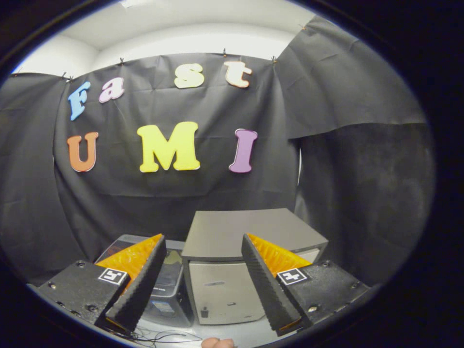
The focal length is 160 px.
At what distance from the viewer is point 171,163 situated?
56.7cm

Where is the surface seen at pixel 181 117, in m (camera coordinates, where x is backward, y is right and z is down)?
(-0.567, -0.196, -0.266)

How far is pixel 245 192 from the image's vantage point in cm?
64.4

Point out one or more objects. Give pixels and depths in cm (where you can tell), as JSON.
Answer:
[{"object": "grey box", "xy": [227, 294]}, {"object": "dark washing machine", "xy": [175, 283]}, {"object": "black cloth", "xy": [163, 193], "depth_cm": 57.5}]

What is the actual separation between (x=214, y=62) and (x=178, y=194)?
0.744 meters

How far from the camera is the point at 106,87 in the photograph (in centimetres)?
44.4

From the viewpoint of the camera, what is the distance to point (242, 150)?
0.612 meters

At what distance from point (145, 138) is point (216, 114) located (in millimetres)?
311

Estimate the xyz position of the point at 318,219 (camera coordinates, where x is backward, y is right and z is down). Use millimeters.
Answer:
(-510, 342, 196)

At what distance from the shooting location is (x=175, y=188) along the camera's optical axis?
0.583m

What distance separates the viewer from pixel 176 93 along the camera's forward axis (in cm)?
54.9

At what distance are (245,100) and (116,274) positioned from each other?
72.1cm

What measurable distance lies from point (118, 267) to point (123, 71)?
0.906 m

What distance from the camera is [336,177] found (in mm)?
446

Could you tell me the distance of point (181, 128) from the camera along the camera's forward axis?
0.563 meters
